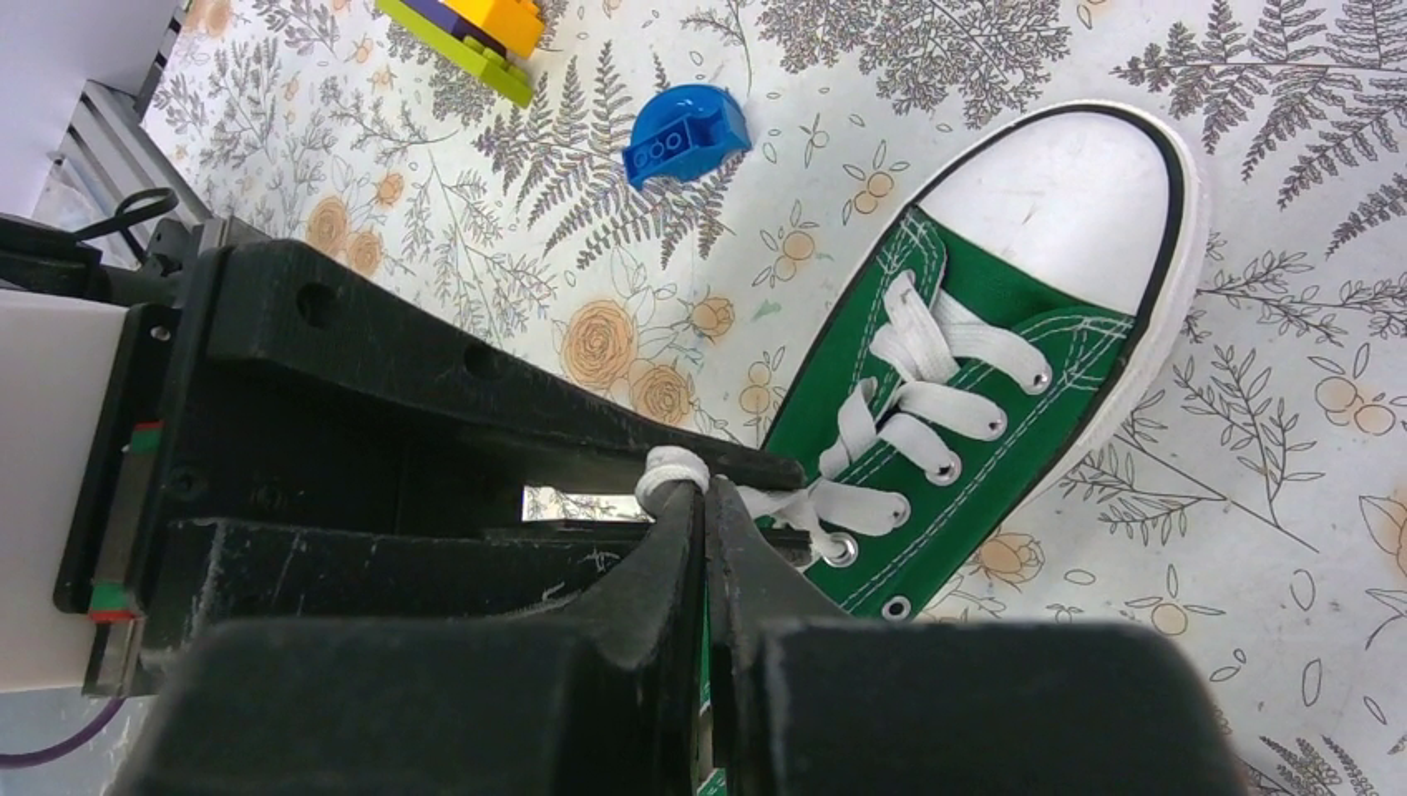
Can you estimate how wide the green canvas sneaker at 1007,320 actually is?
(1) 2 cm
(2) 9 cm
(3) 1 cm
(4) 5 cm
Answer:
2
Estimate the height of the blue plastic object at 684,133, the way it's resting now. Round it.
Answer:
2 cm
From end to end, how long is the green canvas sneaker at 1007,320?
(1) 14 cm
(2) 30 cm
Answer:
1
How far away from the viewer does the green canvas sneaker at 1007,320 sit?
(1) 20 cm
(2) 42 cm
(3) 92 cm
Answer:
1
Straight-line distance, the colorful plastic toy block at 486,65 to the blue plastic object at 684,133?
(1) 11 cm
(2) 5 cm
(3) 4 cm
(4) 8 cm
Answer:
1
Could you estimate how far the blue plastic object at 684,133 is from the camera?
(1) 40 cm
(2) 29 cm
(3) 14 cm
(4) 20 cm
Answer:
2
